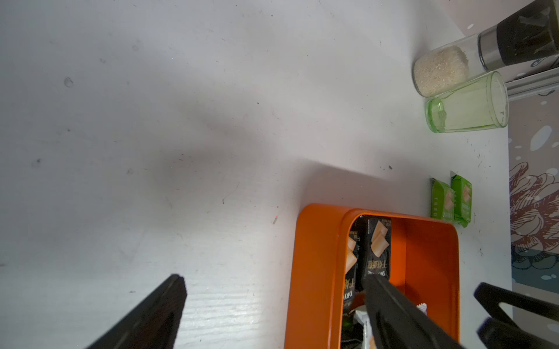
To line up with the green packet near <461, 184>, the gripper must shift right.
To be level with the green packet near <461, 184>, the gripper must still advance 0.232 m.
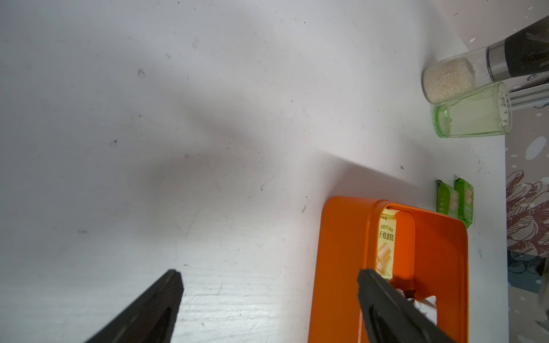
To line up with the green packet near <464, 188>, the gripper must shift right.
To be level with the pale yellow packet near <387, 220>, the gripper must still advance 0.114 m.
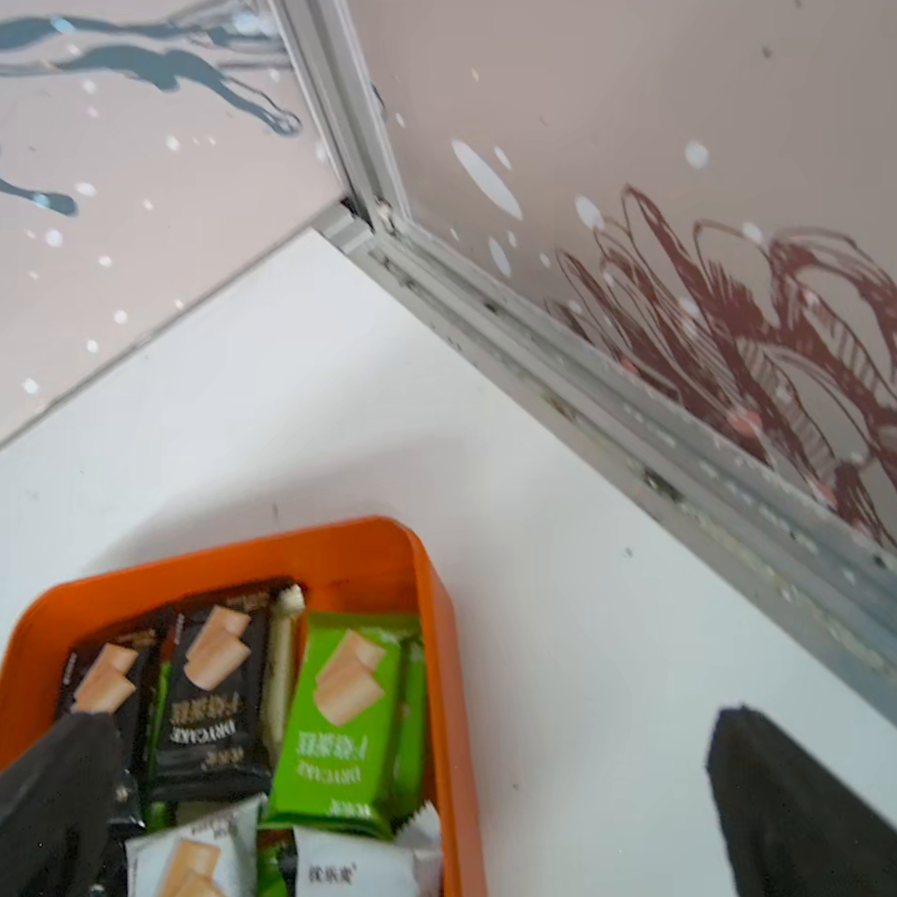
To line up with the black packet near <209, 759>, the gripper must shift left.
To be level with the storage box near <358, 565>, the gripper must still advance 0.155 m.
